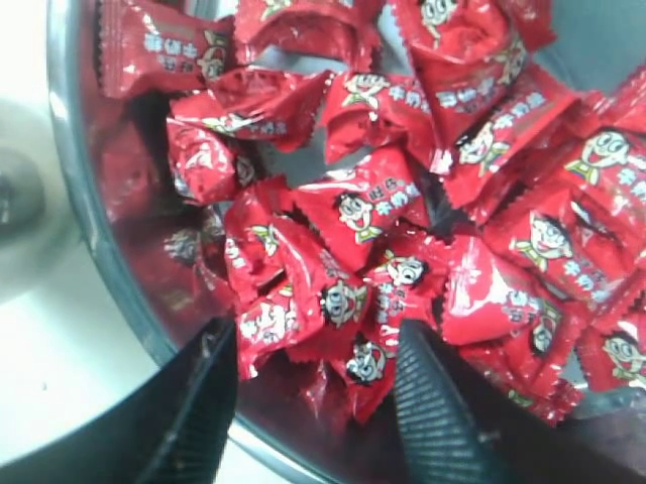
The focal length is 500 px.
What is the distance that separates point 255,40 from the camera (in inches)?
5.67

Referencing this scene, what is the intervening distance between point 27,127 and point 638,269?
184 mm

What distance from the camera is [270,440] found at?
0.144 meters

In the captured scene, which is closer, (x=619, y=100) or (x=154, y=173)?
(x=619, y=100)

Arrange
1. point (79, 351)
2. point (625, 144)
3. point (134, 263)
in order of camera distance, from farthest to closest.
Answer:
point (79, 351) → point (134, 263) → point (625, 144)

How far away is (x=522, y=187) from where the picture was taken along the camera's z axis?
0.138m

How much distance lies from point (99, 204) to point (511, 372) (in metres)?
0.126

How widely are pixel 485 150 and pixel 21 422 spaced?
22.5 cm

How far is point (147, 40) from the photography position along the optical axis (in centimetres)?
14.0

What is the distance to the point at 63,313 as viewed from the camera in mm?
203

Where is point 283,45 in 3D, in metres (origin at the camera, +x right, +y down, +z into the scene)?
(-0.011, -0.051, 0.146)

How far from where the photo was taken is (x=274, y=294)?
0.156 metres

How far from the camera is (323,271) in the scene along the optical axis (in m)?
0.139

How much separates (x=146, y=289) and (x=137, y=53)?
0.068 metres

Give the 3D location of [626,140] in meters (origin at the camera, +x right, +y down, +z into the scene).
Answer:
(0.076, -0.020, 0.125)

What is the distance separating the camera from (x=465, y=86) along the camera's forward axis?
119 mm

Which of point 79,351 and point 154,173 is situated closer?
point 154,173

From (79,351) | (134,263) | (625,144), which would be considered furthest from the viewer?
(79,351)

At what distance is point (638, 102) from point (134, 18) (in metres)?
0.135

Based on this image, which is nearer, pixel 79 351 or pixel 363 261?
pixel 363 261

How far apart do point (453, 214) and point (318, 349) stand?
0.191ft

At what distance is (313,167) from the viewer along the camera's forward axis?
16.3cm

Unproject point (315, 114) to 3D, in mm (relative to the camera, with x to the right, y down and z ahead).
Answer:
(-2, -33, 155)
